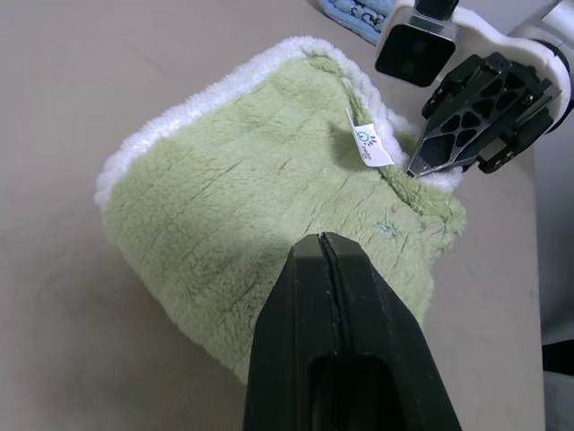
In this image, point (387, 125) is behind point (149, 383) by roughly 2.4 inches.
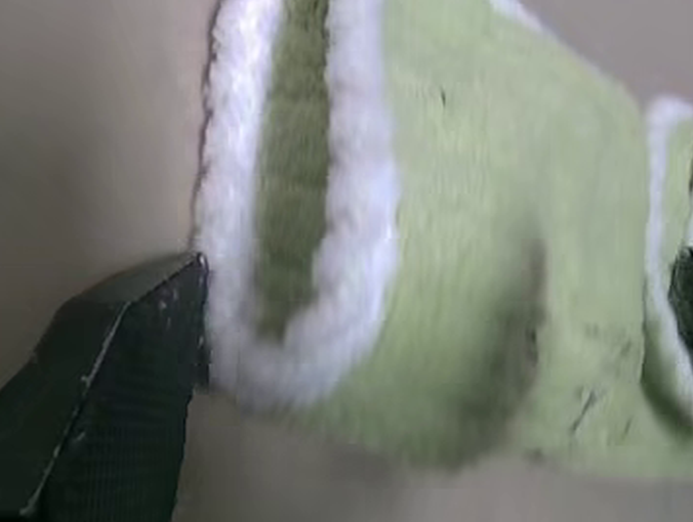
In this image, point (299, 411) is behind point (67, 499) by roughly 1.5 inches.
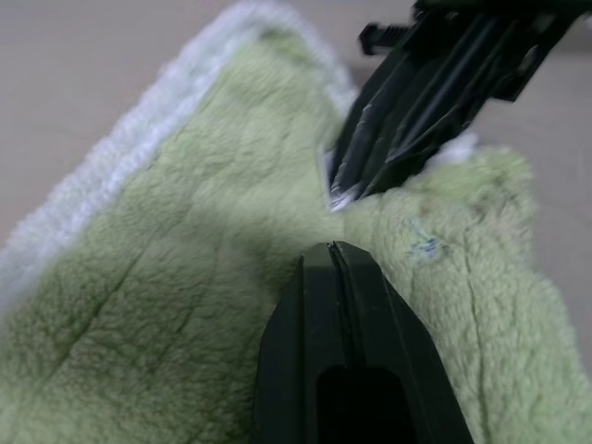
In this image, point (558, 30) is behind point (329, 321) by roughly 1.9 inches.
